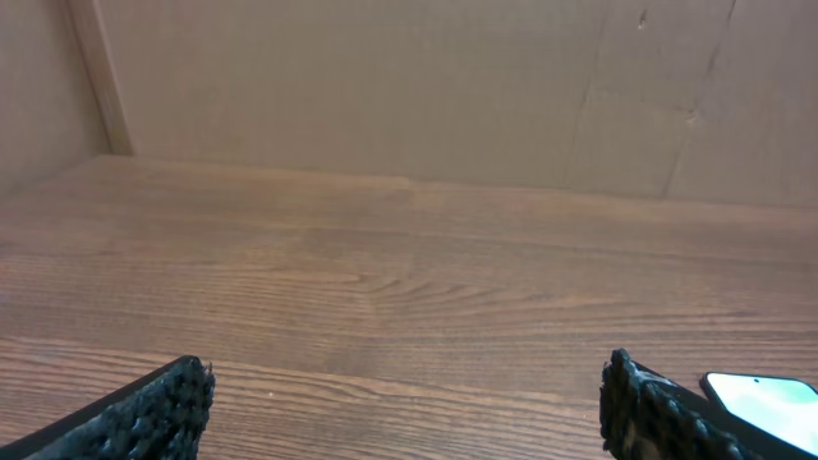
From the hand camera, give the phone's vertical offset from the gripper centerline. I need it in centimeters. Tell me briefly.
Answer: Jog 16.6 cm down.
Align with the phone: left or right? Tell me briefly.
Answer: I'm going with right.
What's the forward offset of the phone from the fingertips along the tool axis in centimeters? Tell me briefly.
Answer: Approximately 13.9 cm.
